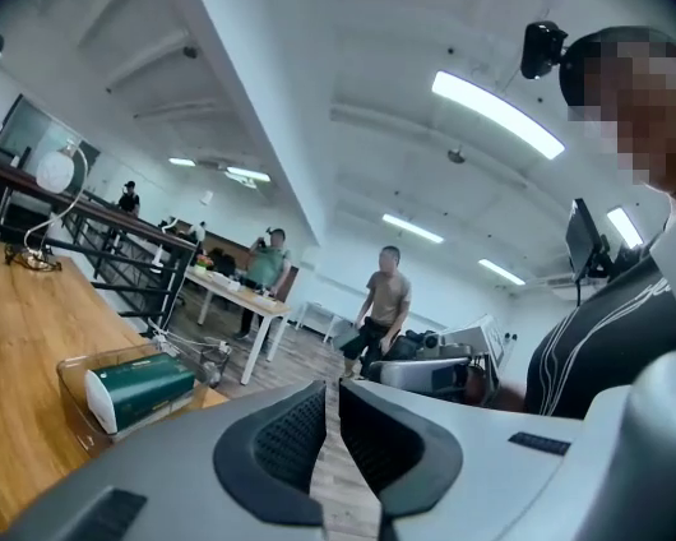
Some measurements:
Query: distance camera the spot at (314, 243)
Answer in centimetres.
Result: Approximately 482.9 cm
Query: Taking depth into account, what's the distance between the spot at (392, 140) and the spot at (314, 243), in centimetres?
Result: Approximately 290.4 cm
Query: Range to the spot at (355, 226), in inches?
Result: Approximately 202.4 in
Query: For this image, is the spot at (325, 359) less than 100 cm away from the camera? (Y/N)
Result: N
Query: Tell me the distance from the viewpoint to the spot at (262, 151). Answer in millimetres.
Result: Approximately 1865 mm
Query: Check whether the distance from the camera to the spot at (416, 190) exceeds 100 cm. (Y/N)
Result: Y
